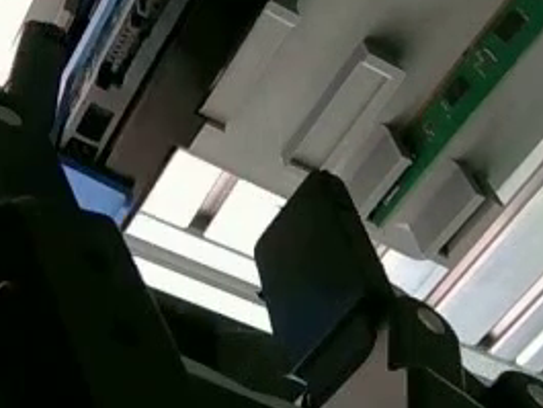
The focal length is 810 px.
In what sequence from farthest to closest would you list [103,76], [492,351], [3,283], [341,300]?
[492,351] → [103,76] → [341,300] → [3,283]

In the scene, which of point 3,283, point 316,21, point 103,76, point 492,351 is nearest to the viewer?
point 3,283

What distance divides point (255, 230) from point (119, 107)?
0.214m

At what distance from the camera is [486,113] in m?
0.344

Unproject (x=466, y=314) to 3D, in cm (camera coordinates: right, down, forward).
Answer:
(9.0, 5.3, 41.0)

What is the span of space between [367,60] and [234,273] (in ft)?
0.403

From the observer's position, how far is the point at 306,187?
16.0cm

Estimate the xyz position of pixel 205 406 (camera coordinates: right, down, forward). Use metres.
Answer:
(-0.007, 0.021, 0.084)

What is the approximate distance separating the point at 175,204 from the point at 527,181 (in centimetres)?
15.1

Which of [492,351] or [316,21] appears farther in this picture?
[492,351]

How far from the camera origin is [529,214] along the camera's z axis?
1.251ft

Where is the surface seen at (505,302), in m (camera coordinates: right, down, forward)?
(0.108, 0.046, 0.408)

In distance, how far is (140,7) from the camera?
0.498 feet

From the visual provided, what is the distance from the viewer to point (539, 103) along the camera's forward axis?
0.346 m

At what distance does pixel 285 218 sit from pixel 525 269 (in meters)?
0.264

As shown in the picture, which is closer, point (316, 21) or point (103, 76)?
point (103, 76)

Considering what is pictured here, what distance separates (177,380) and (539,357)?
1.257 ft

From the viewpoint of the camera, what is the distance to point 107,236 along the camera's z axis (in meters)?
0.091

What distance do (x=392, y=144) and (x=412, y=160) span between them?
0.035 ft

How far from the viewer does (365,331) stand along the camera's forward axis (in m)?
0.129

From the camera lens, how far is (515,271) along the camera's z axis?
39.8cm

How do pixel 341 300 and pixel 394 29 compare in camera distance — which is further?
pixel 394 29

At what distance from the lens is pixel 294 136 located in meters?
0.337
